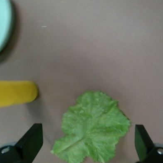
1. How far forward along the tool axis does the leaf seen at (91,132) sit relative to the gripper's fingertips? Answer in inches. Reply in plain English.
The axial distance from the jaws to the leaf seen at (91,132) is 4.6 in.
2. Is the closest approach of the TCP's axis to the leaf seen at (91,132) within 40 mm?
nope
